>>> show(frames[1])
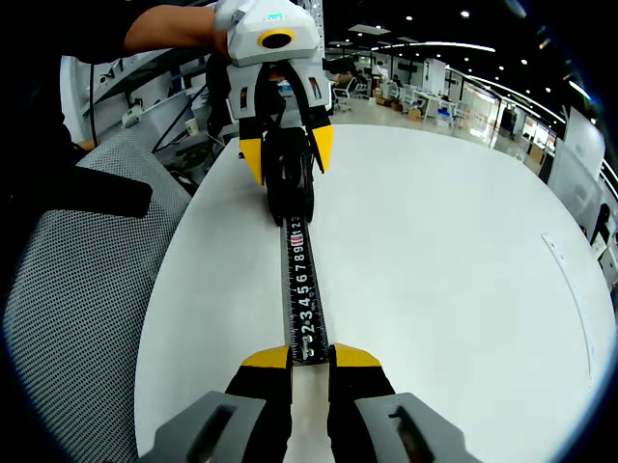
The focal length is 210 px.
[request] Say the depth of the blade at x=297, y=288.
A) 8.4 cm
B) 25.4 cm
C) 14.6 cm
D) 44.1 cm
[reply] C
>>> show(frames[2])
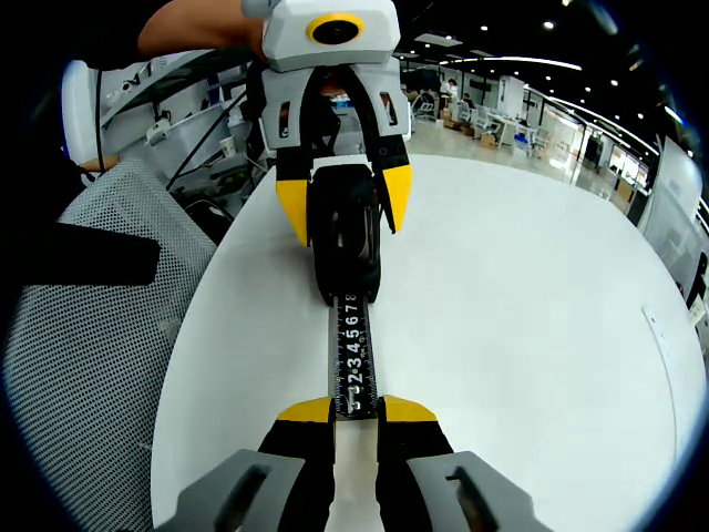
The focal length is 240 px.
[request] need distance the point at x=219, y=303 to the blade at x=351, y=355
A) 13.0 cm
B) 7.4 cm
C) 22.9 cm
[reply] A
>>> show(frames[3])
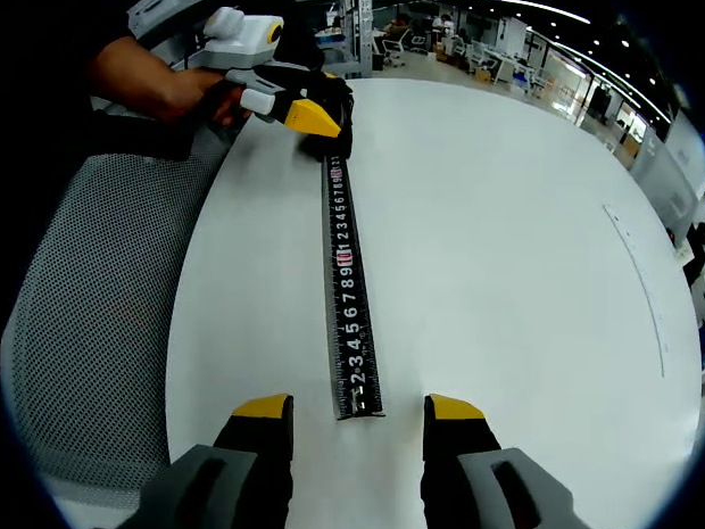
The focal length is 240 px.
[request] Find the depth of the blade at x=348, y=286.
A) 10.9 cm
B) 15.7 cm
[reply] B
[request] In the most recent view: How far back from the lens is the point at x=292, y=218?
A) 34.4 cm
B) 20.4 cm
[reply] B
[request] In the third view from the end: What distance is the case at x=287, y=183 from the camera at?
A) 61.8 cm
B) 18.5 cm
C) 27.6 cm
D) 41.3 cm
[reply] B
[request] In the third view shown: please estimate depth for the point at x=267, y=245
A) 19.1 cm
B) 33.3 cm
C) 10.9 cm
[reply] A
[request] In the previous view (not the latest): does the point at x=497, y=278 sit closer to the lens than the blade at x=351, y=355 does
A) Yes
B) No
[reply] B
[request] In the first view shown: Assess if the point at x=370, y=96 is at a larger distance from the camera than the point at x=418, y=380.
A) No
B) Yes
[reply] B
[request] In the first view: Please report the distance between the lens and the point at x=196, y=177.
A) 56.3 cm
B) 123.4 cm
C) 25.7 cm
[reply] B
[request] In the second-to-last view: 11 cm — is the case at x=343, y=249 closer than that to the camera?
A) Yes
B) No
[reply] B
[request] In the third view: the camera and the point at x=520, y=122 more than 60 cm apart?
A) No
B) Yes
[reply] A
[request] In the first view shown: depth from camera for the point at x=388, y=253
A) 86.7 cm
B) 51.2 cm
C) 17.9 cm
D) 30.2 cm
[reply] C
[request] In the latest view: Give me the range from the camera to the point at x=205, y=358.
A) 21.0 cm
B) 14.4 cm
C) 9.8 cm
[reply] B
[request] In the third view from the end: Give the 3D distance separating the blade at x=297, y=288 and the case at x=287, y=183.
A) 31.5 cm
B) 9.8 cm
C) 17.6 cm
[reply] B
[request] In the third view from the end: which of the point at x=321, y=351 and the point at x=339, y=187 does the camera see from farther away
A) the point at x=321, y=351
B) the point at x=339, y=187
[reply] B
